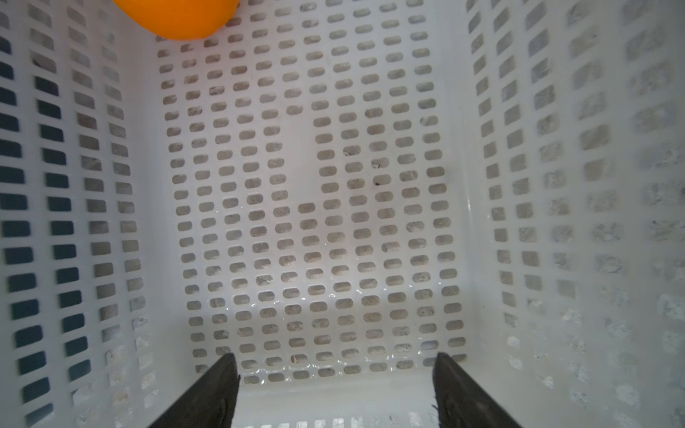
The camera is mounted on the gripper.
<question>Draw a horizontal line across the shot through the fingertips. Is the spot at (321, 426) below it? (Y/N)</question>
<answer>Y</answer>
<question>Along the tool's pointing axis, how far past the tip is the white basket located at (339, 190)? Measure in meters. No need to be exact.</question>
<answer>0.08 meters</answer>
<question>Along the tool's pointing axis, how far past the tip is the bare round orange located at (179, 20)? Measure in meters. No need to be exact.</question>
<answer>0.10 meters</answer>
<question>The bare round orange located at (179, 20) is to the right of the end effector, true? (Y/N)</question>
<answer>N</answer>
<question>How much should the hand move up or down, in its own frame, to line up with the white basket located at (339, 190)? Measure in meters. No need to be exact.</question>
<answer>up: 0.04 meters</answer>
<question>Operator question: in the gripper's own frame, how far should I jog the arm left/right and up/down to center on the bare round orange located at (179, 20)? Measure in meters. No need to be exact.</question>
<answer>left: 0.08 meters, then up: 0.12 meters</answer>
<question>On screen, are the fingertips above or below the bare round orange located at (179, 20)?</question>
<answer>below</answer>
